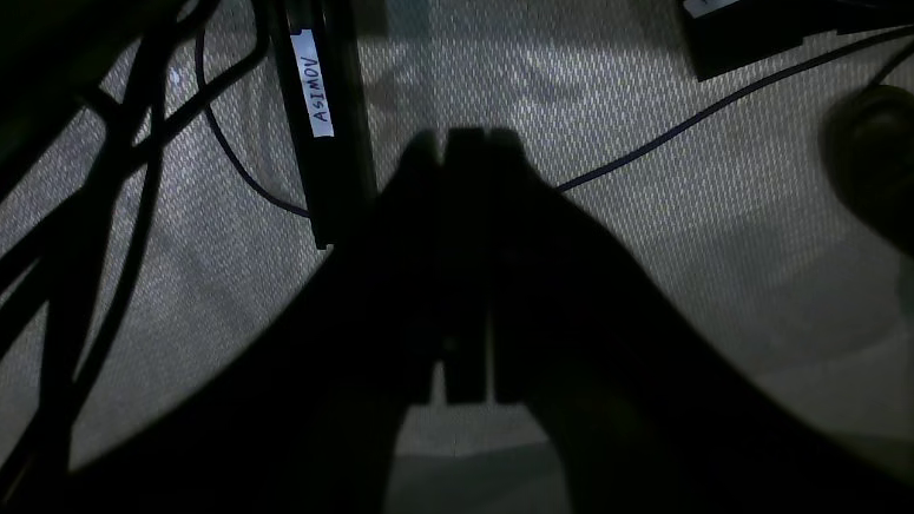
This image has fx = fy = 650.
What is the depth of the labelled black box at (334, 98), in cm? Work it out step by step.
Real size ≈ 6.6 cm
Opposite edges: (285, 106), (362, 94)
Size in the image = √((362 - 285)² + (106 - 94)²) = 78 px
Depth = focal length · real size / size in the image = 650 · 6.6 / 78 = 55.0 cm
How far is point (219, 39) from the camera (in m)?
0.55
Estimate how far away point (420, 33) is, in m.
0.55
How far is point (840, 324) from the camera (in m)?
0.74
